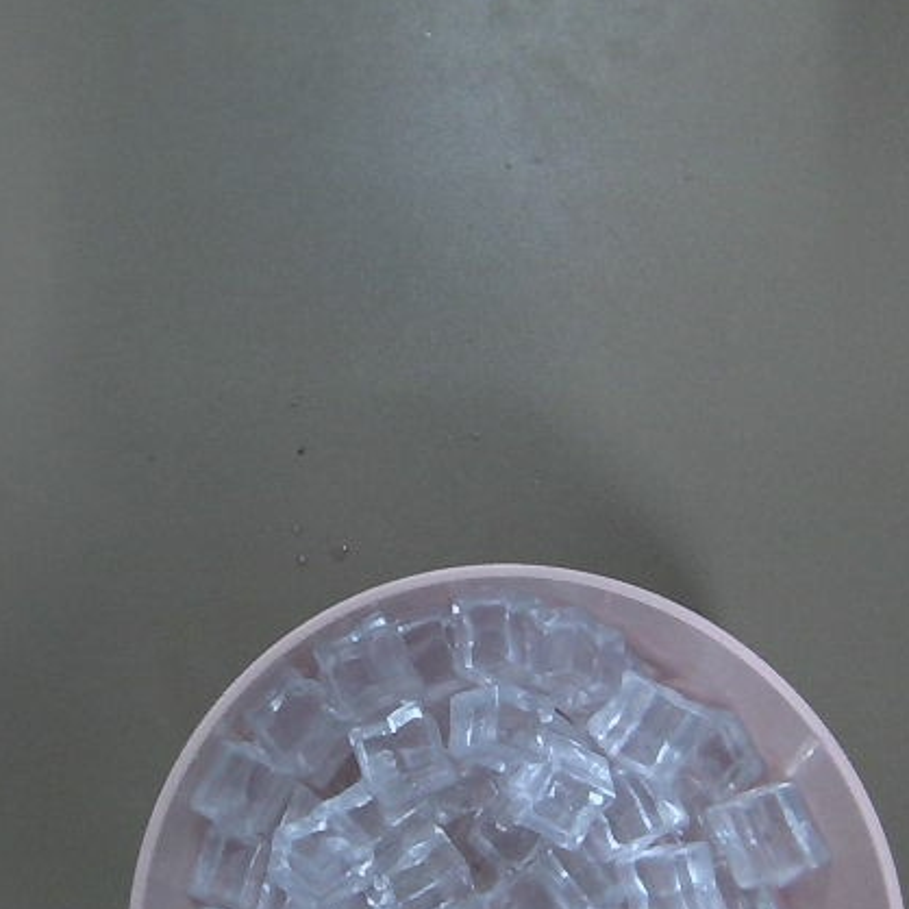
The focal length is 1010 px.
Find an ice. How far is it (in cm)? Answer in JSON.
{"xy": [670, 881], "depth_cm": 29.5}
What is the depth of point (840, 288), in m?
0.37
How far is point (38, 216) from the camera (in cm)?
37.9
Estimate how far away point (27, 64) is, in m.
0.38
